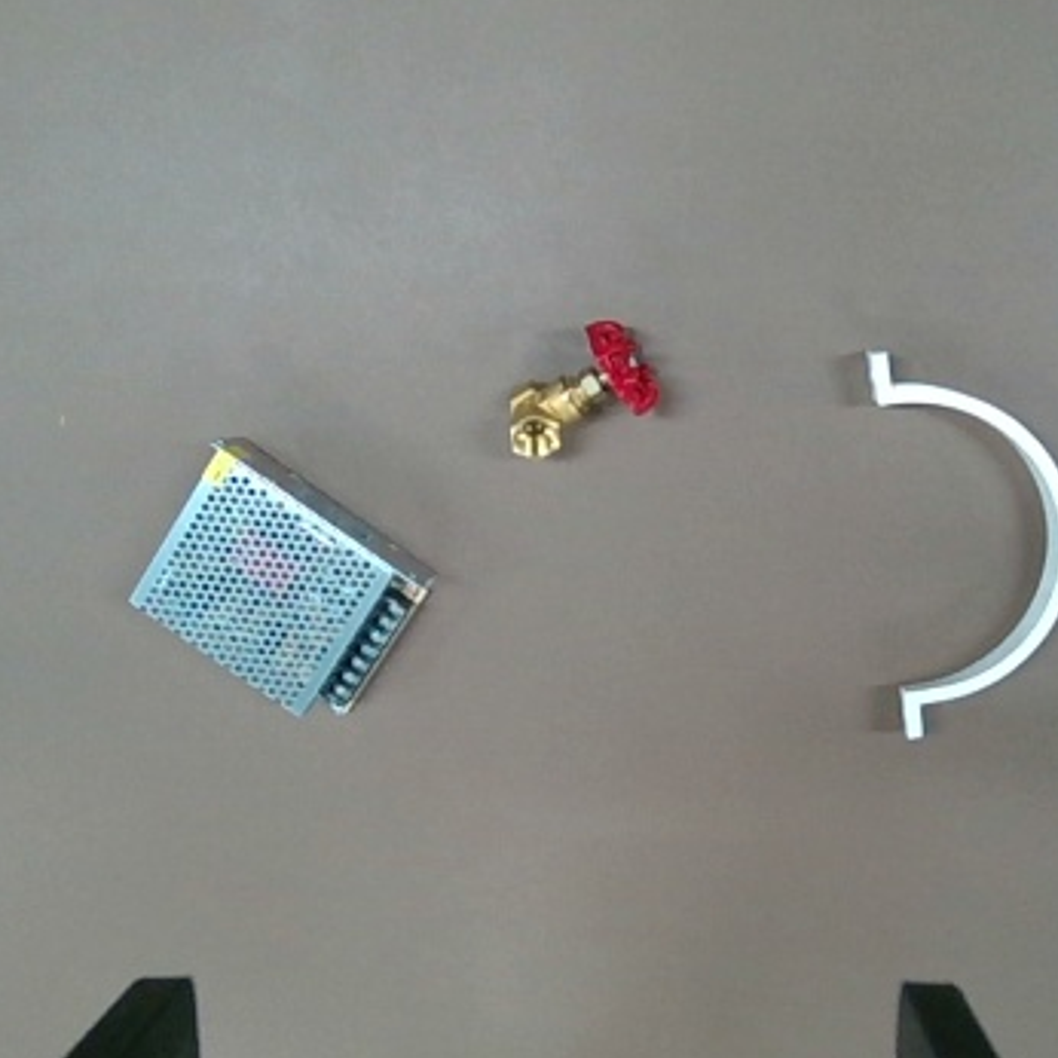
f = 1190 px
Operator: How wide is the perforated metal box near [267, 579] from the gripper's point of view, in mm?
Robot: roughly 126 millimeters
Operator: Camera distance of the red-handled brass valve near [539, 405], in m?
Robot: That's 0.587 meters.
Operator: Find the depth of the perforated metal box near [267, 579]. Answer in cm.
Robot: 61.5 centimeters or so.
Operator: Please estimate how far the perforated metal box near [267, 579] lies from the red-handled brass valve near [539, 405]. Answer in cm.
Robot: Estimated: 16.9 centimeters.
